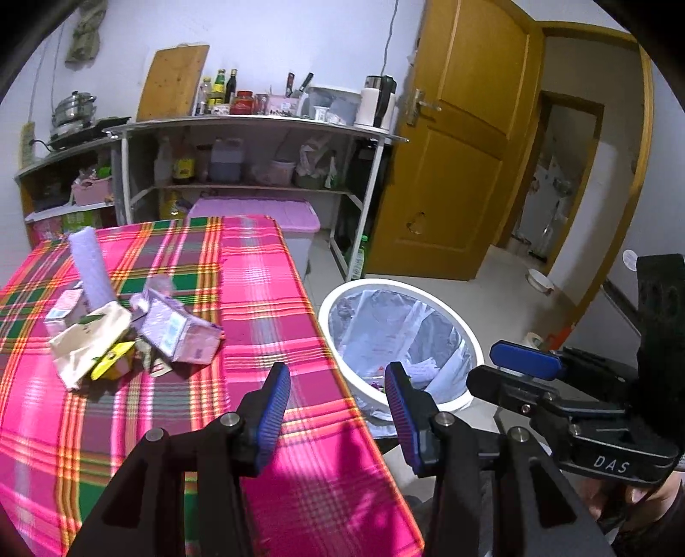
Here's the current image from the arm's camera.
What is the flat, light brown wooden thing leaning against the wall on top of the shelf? a cutting board
Let me know whether the surface at x=563, y=251 is farther from the camera than 3 meters. No.
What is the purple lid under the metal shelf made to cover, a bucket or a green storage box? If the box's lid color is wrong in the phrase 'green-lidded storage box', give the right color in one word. Purple
farther from camera: the white bin at pixel x=343, y=296 or the crumpled purple carton at pixel x=180, y=339? Depth comparison of the white bin at pixel x=343, y=296 and the crumpled purple carton at pixel x=180, y=339: the farther is the white bin.
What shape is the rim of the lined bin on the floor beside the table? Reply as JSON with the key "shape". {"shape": "round"}
How far does the surface at x=543, y=226 lie from the point of view of this shot? The z-distance from the camera to the surface at x=543, y=226 is 2.583 meters.
how far is the white bin at pixel x=343, y=296 from the crumpled purple carton at pixel x=180, y=339 in real life The segment joining the crumpled purple carton at pixel x=180, y=339 and the white bin at pixel x=343, y=296 has a length of 0.253 meters.
